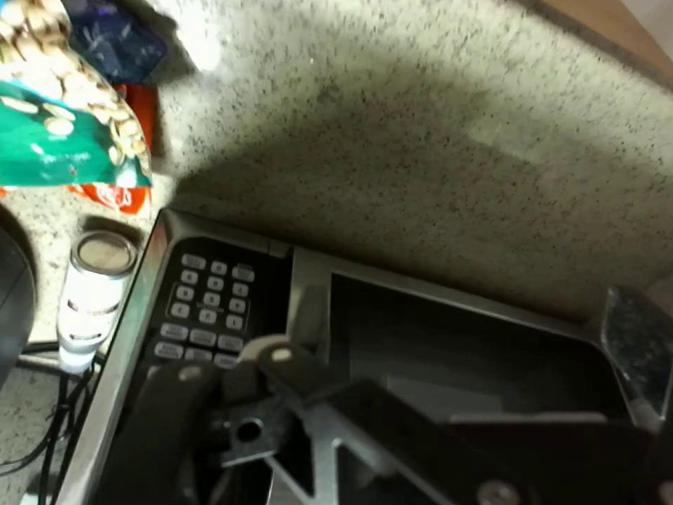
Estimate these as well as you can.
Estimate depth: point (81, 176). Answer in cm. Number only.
37.1
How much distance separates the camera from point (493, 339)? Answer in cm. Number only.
48.6
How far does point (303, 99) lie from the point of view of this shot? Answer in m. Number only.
0.375
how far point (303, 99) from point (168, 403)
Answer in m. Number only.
0.308
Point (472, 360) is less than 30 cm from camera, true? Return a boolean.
false
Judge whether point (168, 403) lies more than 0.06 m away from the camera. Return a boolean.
true
